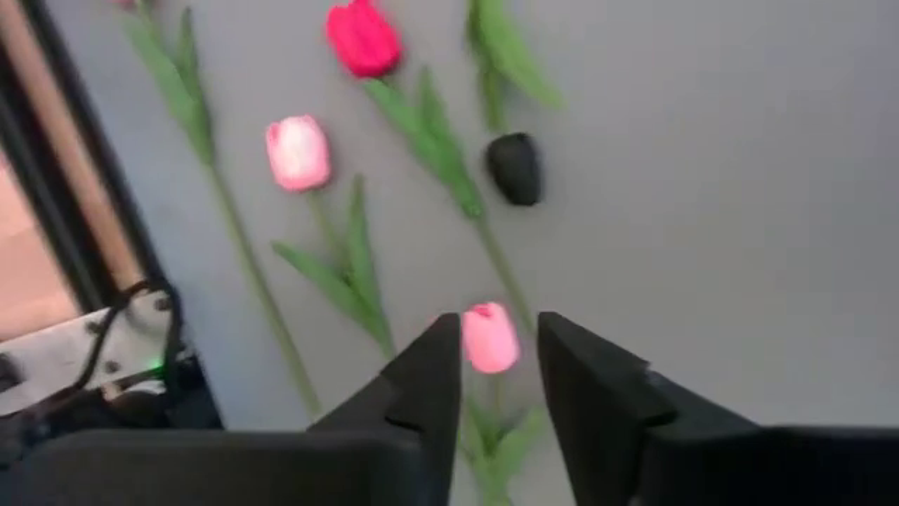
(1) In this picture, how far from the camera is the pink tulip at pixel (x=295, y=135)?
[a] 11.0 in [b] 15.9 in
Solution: a
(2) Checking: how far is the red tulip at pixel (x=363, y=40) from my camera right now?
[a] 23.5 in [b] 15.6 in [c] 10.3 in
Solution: c
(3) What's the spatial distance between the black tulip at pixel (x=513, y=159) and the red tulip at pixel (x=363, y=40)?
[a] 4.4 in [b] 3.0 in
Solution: a
